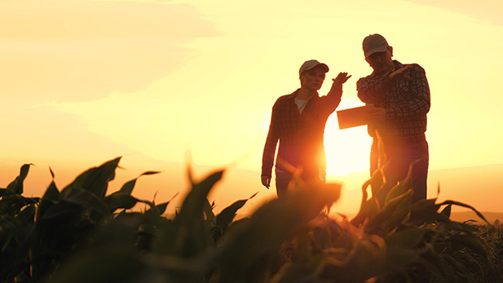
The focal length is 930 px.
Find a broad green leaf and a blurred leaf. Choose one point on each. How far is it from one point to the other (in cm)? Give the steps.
Broad green leaf: at (188, 223), depth ≈ 248.0 cm
Blurred leaf: at (270, 232), depth ≈ 248.6 cm
Difference across the image ≈ 21.9 cm
Depth difference = 248.6 - 248.0 = 0.6 cm
Distance = sqrt(difference across the image^2 + depth difference^2) = sqrt(21.9^2 + 0.6^2) = 21.9 cm
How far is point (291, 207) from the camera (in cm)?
248.9
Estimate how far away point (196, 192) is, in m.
2.481
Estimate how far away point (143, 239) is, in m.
2.681
